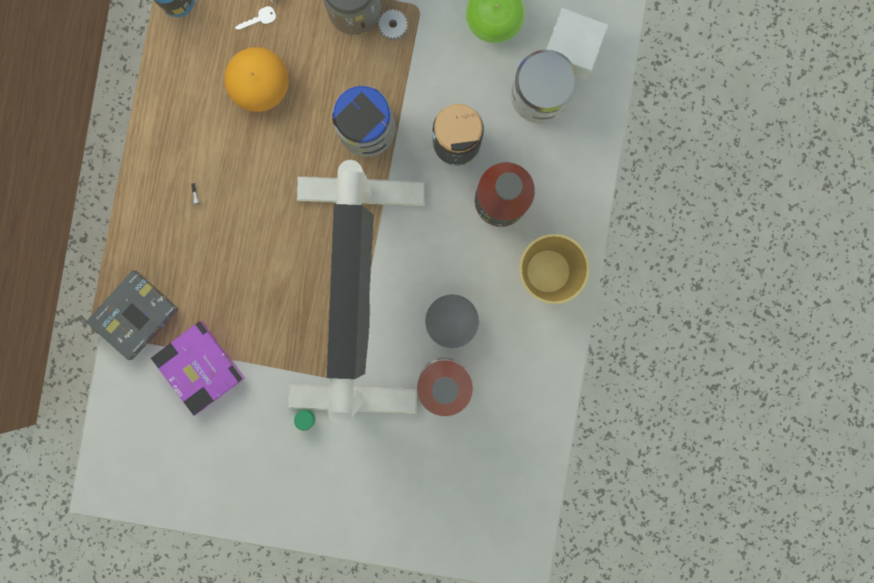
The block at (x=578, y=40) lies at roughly 1.70 m from the camera.
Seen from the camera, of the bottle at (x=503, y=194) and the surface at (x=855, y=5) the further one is the surface at (x=855, y=5).
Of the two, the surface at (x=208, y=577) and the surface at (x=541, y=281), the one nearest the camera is the surface at (x=541, y=281).
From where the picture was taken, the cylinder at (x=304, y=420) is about 1.73 m away.
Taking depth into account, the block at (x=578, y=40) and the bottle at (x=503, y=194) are 0.26 m apart.
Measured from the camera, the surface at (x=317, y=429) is 1.76 m away.
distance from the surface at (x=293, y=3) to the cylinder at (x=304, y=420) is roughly 0.52 m
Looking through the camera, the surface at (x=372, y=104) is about 1.63 m away.
